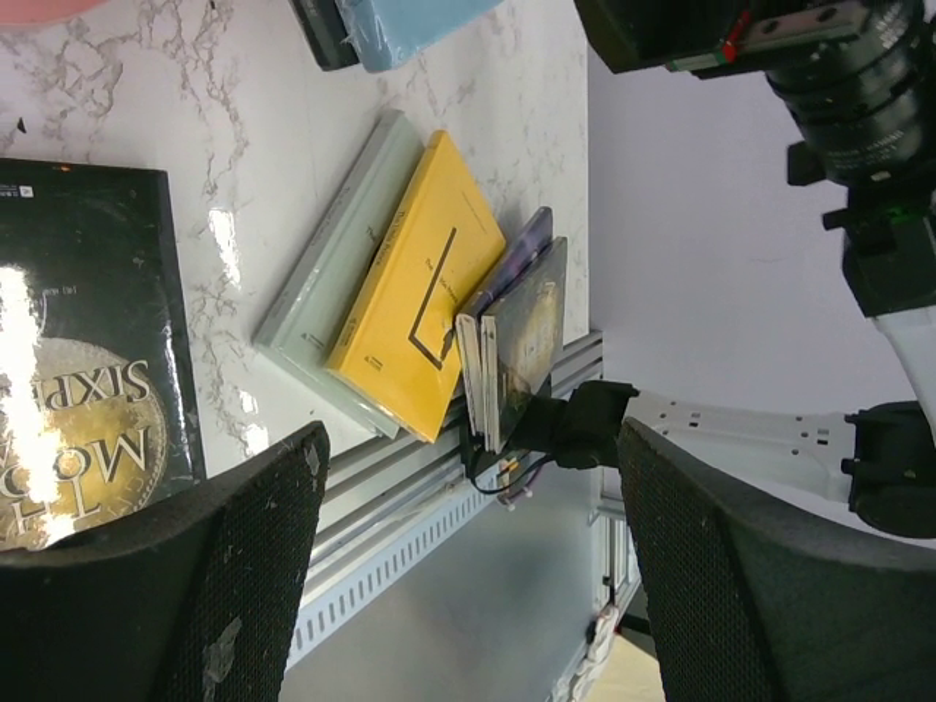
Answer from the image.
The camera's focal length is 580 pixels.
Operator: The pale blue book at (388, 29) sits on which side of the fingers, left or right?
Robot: Left
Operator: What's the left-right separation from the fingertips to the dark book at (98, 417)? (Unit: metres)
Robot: Left by 0.183 metres
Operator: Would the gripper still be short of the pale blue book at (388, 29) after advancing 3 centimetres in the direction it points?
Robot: Yes
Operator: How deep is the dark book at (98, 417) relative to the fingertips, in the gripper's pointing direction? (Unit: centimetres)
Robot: 7.3 centimetres
